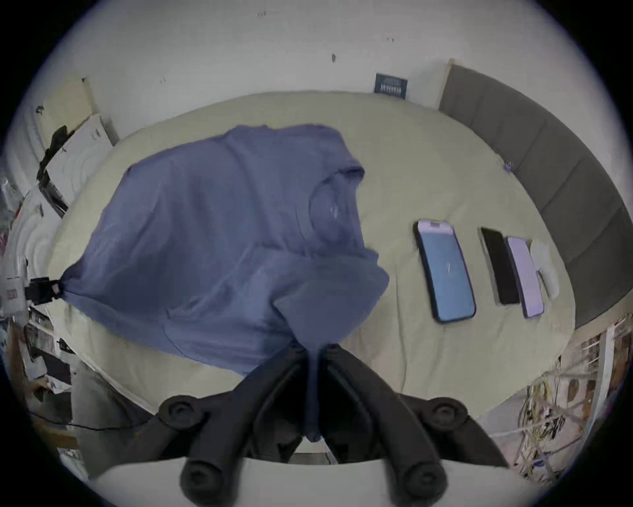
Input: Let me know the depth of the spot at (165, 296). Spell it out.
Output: Eighteen centimetres
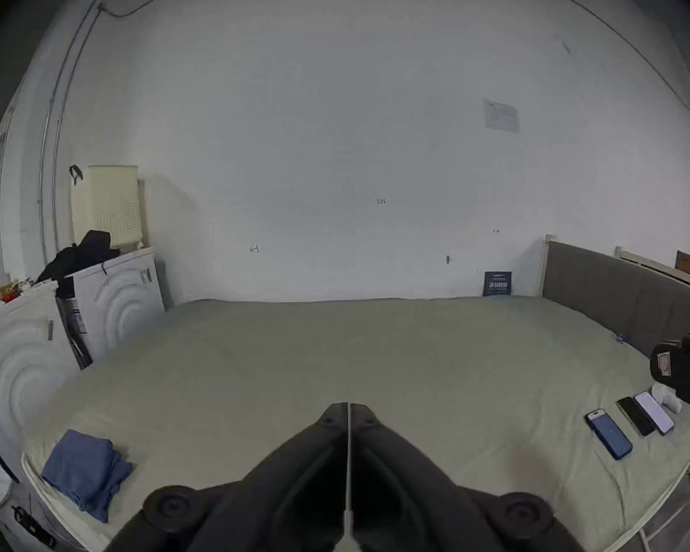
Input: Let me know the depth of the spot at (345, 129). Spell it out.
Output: One hundred eight centimetres
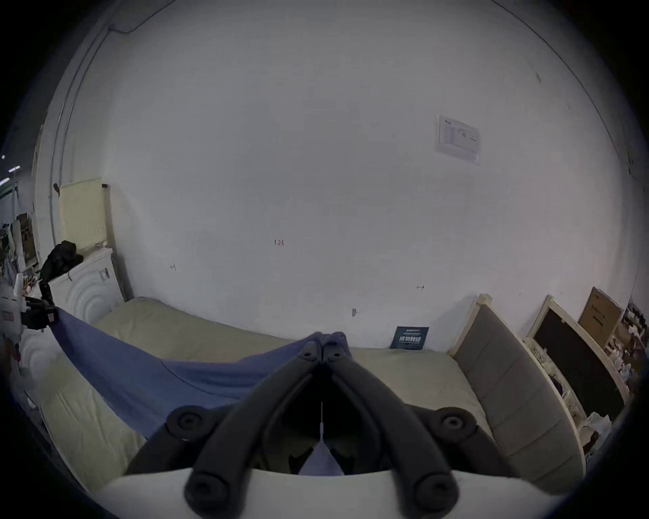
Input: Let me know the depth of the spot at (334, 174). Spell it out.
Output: Sixty-four centimetres
